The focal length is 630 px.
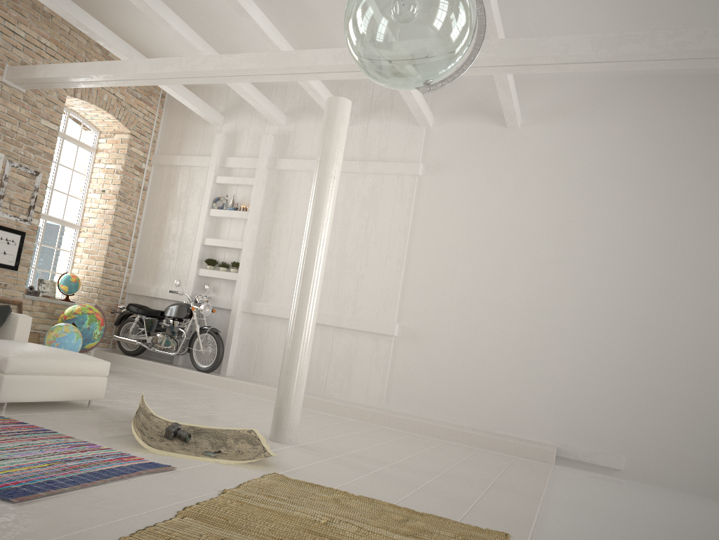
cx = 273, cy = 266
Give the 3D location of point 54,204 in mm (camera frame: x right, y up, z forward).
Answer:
(-3431, 979, 9817)

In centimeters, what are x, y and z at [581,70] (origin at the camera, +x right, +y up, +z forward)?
(257, 163, 522)

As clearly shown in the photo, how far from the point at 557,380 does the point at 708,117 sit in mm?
3530

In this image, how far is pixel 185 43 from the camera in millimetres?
7415

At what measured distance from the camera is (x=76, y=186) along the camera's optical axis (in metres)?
10.2

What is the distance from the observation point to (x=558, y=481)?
6.01 metres

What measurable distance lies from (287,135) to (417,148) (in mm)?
2071

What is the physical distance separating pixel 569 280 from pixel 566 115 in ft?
6.99

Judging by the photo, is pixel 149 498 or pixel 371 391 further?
pixel 371 391

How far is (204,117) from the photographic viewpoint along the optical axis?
32.8 feet

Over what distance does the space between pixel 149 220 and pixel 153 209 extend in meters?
0.19

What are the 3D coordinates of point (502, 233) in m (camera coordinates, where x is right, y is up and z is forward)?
(2.96, 0.44, 8.10)

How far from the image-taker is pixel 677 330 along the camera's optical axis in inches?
279

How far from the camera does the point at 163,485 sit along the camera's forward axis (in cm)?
340

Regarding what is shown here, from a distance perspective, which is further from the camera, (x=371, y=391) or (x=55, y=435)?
(x=371, y=391)

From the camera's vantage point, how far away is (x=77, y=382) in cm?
522

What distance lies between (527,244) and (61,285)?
6709mm

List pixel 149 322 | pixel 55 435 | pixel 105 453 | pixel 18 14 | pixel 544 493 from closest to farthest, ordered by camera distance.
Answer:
pixel 105 453
pixel 55 435
pixel 544 493
pixel 18 14
pixel 149 322

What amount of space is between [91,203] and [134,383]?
373 cm

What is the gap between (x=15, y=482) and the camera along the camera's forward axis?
2985 mm

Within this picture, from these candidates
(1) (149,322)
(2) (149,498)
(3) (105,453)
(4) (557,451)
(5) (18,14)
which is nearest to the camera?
(2) (149,498)

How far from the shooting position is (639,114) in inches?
300

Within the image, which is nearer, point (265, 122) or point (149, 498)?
point (149, 498)
